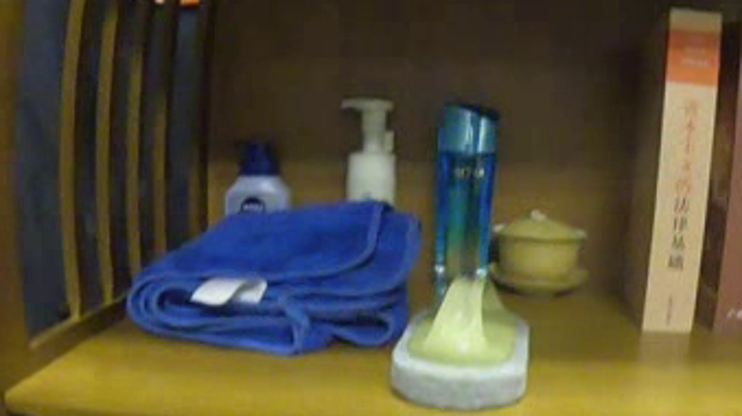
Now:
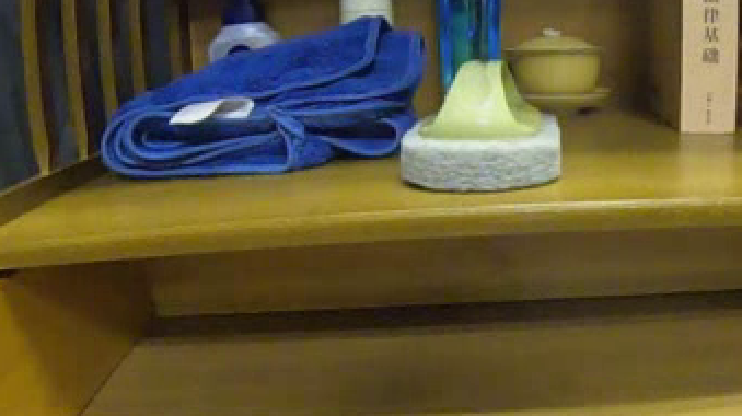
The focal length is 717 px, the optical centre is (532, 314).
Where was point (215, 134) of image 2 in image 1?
[230, 311]
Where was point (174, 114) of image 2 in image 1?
[196, 289]
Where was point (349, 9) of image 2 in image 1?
[355, 178]
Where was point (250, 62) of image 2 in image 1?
[264, 236]
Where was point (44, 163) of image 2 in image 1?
[75, 303]
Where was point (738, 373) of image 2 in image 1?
out of view
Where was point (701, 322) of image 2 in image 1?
out of view
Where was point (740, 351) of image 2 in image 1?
out of view
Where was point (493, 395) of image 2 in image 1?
out of view
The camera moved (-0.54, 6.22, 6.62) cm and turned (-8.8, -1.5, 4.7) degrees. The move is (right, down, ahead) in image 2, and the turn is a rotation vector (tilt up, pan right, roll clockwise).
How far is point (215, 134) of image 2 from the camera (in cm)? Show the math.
Same point in image 1: (230, 311)
Lens distortion: too large to triangulate
Depth by eye ≈ 36.6 cm
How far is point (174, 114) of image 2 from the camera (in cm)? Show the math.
Same point in image 1: (196, 289)
Lens distortion: too large to triangulate
Depth by eye ≈ 35.1 cm
